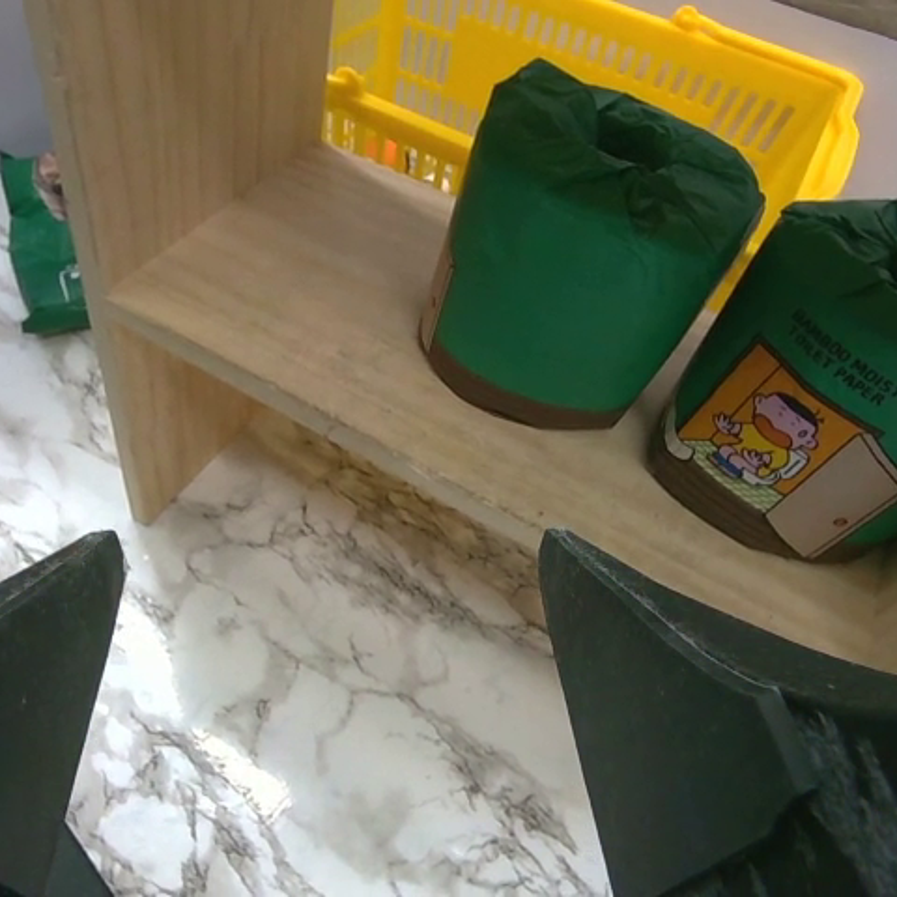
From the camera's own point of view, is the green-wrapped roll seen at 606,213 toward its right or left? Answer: right
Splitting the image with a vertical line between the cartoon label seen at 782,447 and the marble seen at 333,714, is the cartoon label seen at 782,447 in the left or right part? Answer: right
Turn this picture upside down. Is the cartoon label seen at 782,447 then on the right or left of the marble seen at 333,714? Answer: left
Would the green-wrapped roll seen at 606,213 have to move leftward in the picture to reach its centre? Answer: yes
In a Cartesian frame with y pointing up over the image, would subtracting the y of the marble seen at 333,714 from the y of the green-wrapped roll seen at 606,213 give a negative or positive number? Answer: positive
